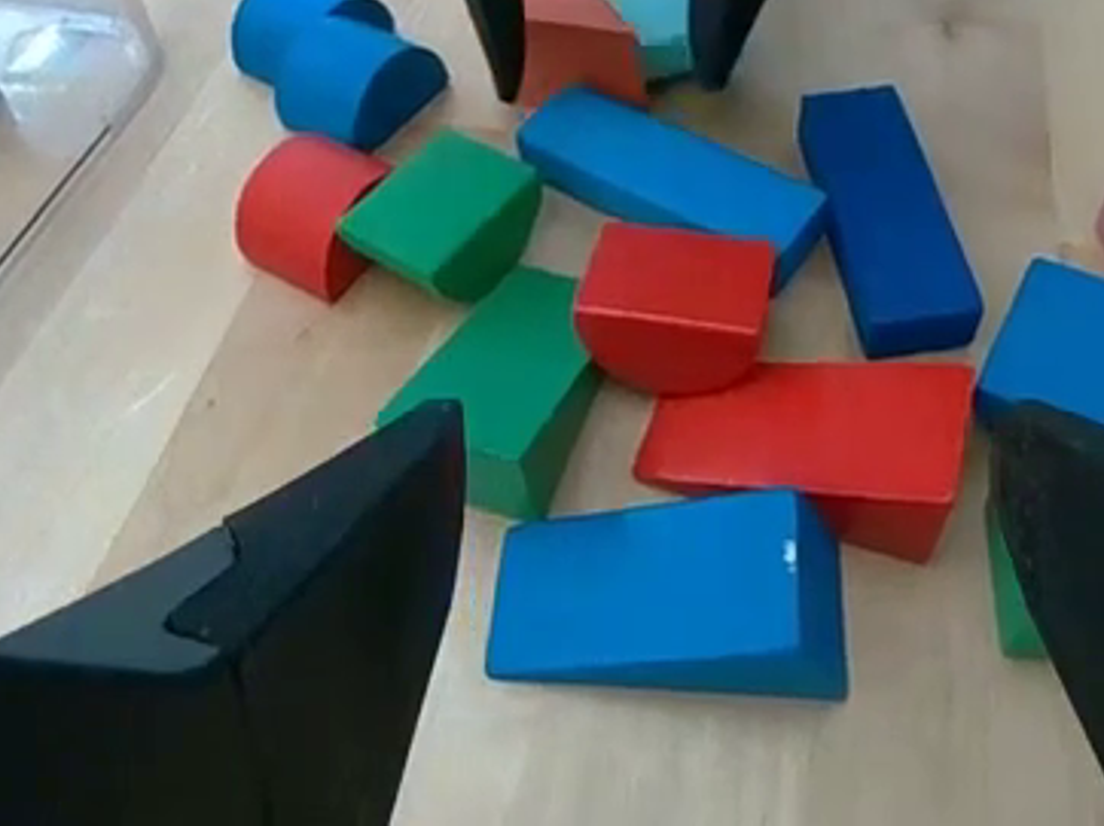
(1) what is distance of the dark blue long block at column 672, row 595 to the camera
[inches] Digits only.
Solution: 6.6
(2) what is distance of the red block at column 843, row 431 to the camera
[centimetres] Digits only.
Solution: 18.2
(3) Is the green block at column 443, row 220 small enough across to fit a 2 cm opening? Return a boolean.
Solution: false
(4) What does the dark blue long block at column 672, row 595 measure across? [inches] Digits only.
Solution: 1.2
